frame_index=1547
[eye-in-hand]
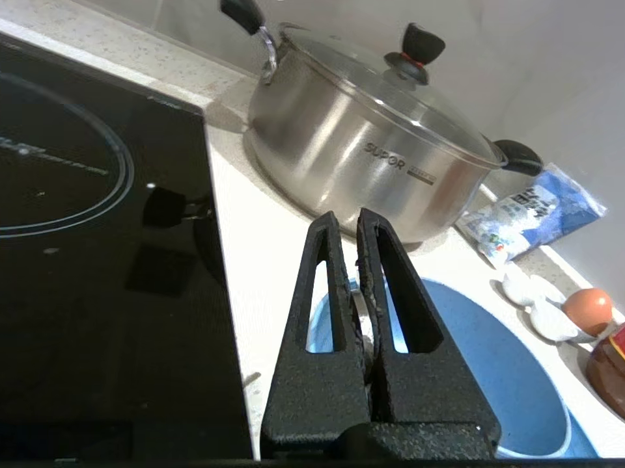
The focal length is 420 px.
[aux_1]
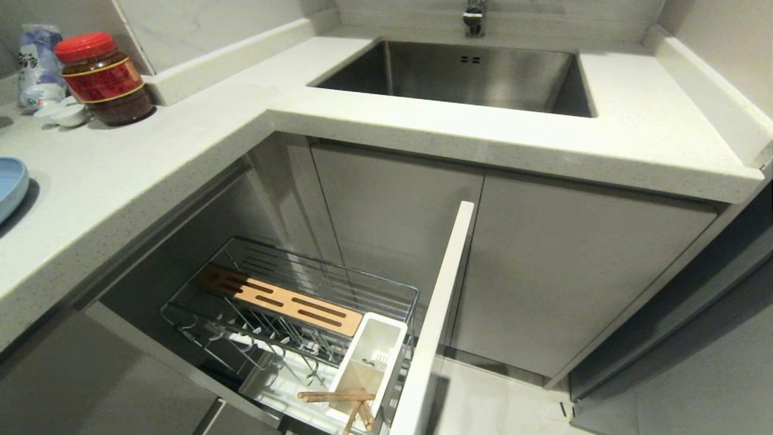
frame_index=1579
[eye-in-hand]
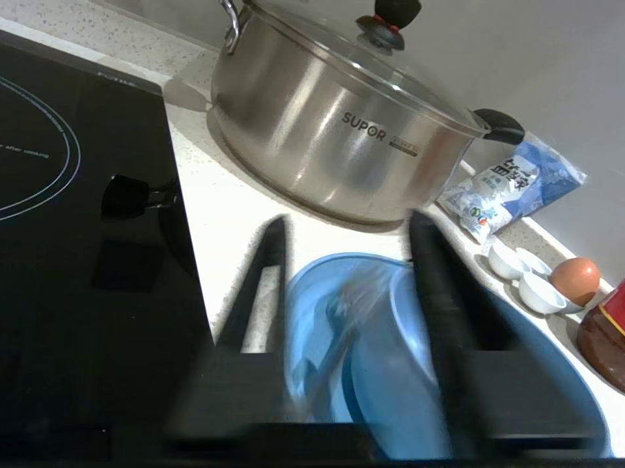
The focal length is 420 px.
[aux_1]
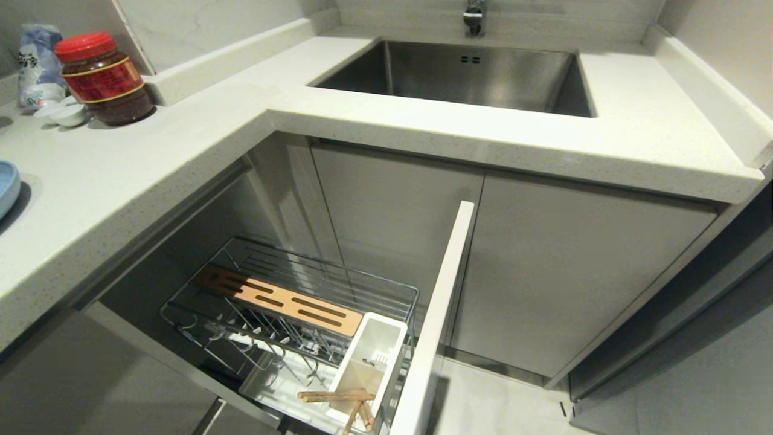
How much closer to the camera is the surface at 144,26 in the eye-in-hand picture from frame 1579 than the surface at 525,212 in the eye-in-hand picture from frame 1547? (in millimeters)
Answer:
96 millimetres
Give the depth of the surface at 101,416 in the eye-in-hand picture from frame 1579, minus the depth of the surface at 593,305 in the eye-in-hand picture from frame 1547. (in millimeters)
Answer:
-301 millimetres
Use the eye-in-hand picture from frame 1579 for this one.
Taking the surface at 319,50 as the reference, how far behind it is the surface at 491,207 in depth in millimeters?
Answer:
215 millimetres
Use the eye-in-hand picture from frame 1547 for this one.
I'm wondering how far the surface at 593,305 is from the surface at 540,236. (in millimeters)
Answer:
127 millimetres
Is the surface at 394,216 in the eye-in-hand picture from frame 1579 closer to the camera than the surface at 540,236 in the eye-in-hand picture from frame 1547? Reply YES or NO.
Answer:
YES
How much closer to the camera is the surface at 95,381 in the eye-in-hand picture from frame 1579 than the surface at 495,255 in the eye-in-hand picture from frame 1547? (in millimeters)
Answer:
383 millimetres
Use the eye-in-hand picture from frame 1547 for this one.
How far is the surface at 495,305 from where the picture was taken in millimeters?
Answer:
462 millimetres
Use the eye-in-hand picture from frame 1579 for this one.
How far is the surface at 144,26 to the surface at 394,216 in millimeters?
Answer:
336 millimetres
